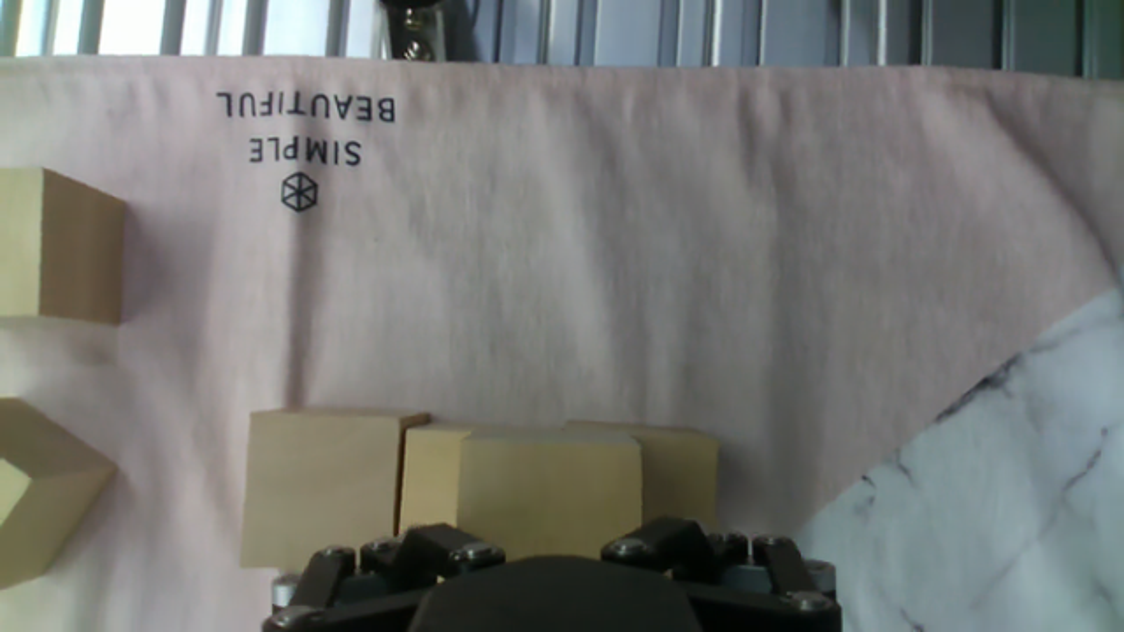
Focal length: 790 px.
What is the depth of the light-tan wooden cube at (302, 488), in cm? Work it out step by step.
Physical size ≈ 5.8 cm
Opposite edges: (246, 485), (397, 493)
Size in the image = √((397 - 246)² + (493 - 485)²) = 151 px
Distance from the camera = focal length × physical size / size in the image = 790 × 5.8 / 151 = 30.3 cm
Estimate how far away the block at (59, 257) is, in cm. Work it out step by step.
Physical size ≈ 5.8 cm
Opposite edges: (58, 317), (62, 176)
Size in the image = √((62 - 58)² + (317 - 176)²) = 141 px
Distance from the camera = focal length × physical size / size in the image = 790 × 5.8 / 141 = 32.5 cm
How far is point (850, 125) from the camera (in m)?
0.377
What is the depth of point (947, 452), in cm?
36.5
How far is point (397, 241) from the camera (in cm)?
37.3
